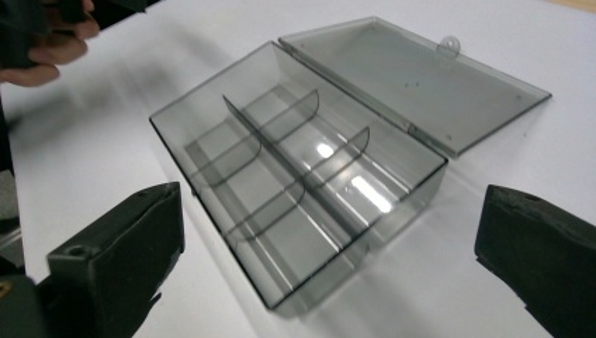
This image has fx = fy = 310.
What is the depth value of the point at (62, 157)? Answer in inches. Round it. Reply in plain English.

Around 12 inches.

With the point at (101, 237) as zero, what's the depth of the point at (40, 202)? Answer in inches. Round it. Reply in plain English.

The point at (40, 202) is 9 inches farther back.

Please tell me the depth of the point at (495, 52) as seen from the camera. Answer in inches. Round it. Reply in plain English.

I'd estimate 10 inches.

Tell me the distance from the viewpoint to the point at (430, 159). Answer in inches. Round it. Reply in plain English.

Maybe 7 inches.

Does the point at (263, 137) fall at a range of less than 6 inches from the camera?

no

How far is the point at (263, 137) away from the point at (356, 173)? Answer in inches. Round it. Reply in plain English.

3 inches or so.

